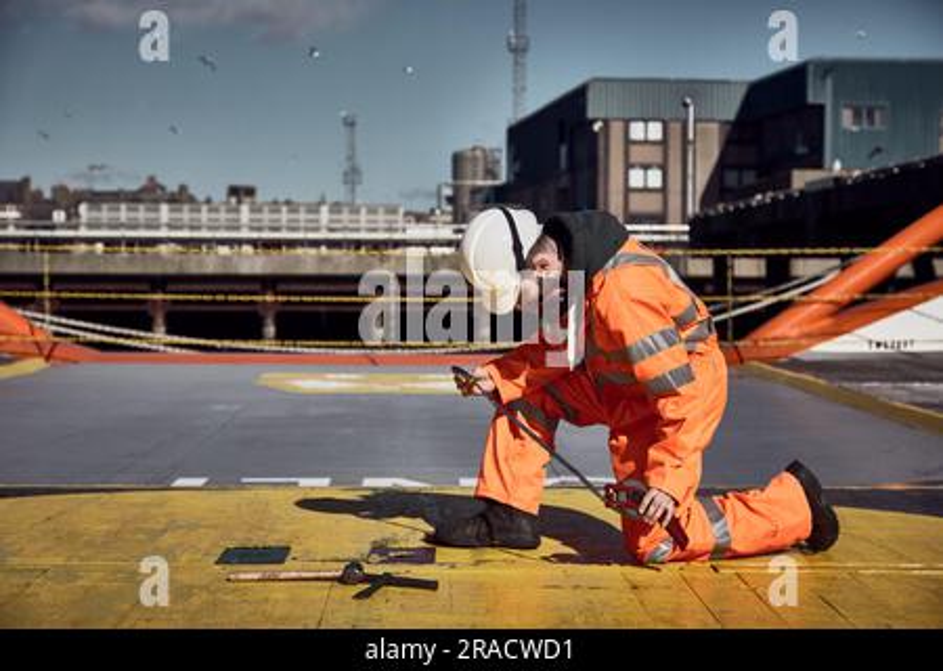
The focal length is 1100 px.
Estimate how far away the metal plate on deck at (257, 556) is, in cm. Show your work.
Endpoints: (218, 556), (289, 555)
Real span ≈ 31.6 cm
Span in the image = √((289 - 218)² + (556 - 555)²) = 71 px
Depth = focal length · real span / span in the image = 1100 · 31.6 / 71 = 489.6 cm
